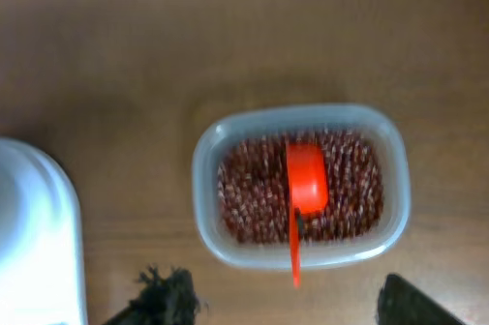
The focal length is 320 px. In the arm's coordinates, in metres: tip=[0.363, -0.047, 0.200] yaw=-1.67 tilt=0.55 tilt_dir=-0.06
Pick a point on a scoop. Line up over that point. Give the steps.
Scoop: at (305, 157)
Going straight down, the gripper lands at: (295, 245)
Gap right in the picture ≈ 0.007 m
Gap up in the picture ≈ 0.065 m
Picture right, in the arm's axes = (cos(yaw), sin(yaw)) = (cos(-1.67), sin(-1.67)) = (-0.099, -0.995)
Picture up, in the arm's axes = (-sin(yaw), cos(yaw)) = (0.995, -0.099)
Move = gap right × picture right + gap up × picture up = 0.007 × (-0.099, -0.995) + 0.065 × (0.995, -0.099) = (0.064, -0.013) m
Goal = tip + move = (0.363, -0.047) + (0.064, -0.013) = (0.427, -0.060) m
Length of the move = √(0.064² + (-0.013)²) = 0.065 m
Lined up to begin with (within 0.02 m)? 0.065 ≥ 0.02, so no
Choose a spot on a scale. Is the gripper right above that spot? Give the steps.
Scale: at (34, 274)
Going straight down, the gripper lands at: (295, 245)
Gap right in the picture ≈ -0.240 m
Gap up in the picture ≈ -0.036 m
Picture right, in the arm's axes = (cos(yaw), sin(yaw)) = (cos(-1.67), sin(-1.67)) = (-0.099, -0.995)
Picture up, in the arm's axes = (-sin(yaw), cos(yaw)) = (0.995, -0.099)
Move = gap right × picture right + gap up × picture up = -0.240 × (-0.099, -0.995) + (-0.036) × (0.995, -0.099) = (-0.012, 0.242) m
Goal = tip + move = (0.363, -0.047) + (-0.012, 0.242) = (0.351, 0.195) m
Length of the move = √((-0.012)² + 0.242²) = 0.242 m
Lined up (within 0.02 m)? 0.242 ≥ 0.02, so no
